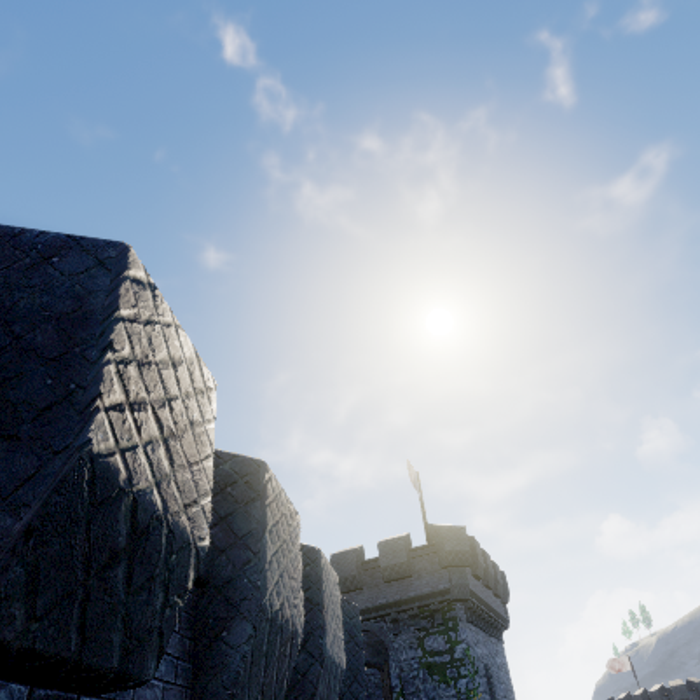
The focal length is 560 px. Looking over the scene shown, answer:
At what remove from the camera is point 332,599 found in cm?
716

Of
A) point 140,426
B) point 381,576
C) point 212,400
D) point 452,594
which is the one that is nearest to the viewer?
point 140,426

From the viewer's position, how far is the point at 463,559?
25374 mm

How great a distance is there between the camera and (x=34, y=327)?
2633 millimetres

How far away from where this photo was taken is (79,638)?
2368mm

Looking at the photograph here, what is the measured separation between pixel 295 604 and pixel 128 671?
103 inches

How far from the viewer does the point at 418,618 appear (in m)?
25.0

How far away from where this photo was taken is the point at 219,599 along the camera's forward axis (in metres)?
4.31

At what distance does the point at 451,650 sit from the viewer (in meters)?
23.9

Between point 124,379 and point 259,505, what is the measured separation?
239 centimetres

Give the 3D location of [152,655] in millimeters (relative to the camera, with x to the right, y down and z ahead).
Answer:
(-966, 1529, 2899)

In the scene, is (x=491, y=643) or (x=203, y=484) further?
(x=491, y=643)

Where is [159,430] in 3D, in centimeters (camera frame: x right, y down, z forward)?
(-94, 41, 291)

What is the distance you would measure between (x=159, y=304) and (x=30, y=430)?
107cm

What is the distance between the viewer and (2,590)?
6.48 ft

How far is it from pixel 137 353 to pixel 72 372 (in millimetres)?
393

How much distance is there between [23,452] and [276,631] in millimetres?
3081

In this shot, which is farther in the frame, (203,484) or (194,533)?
(203,484)

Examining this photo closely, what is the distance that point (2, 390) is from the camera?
2.44 metres

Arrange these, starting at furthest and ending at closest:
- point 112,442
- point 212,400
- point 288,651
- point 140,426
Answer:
1. point 288,651
2. point 212,400
3. point 140,426
4. point 112,442

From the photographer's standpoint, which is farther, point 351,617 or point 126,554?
point 351,617

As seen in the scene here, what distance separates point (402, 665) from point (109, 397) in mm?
26033

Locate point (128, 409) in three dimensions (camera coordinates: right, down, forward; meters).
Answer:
(-0.98, 0.27, 2.62)
